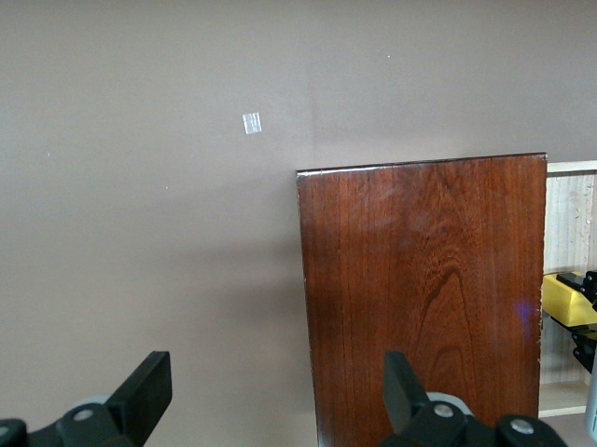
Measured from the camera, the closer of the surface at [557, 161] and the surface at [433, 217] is the surface at [433, 217].
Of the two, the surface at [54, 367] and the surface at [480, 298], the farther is the surface at [54, 367].
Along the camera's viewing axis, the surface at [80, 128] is 21.0 in out.
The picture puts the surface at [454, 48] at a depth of 21.2 in.
